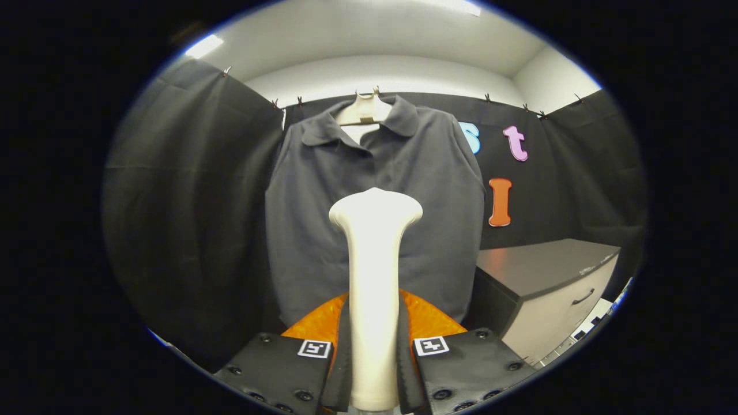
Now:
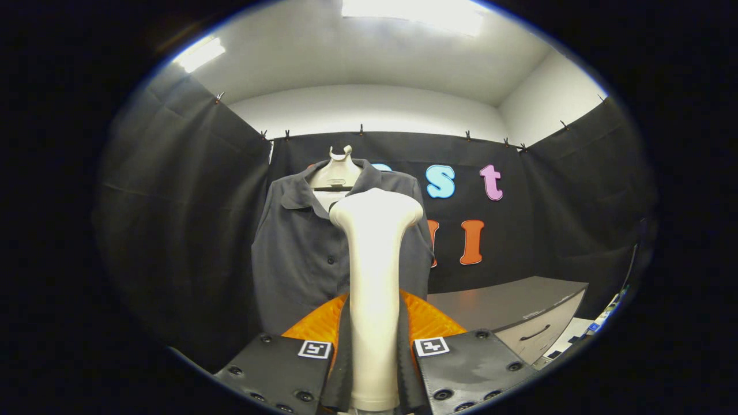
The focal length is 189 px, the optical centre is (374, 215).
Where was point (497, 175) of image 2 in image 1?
[520, 136]
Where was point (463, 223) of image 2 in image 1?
[491, 181]
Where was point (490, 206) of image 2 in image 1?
[516, 166]
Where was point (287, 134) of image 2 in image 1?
[300, 100]
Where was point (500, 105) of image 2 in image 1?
[514, 76]
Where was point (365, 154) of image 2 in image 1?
hidden
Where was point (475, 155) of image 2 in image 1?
[498, 116]
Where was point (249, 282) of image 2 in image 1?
[266, 253]
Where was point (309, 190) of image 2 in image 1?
[335, 124]
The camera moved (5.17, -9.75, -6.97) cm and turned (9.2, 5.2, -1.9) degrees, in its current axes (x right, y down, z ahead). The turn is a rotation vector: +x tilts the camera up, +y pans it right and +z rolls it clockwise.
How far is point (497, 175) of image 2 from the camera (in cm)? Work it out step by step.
Same point in image 1: (520, 136)
Lens distortion: too large to triangulate
Estimated depth ≈ 119.1 cm
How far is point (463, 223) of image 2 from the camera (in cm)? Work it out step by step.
Same point in image 1: (491, 181)
Lens distortion: too large to triangulate
Estimated depth ≈ 113.1 cm
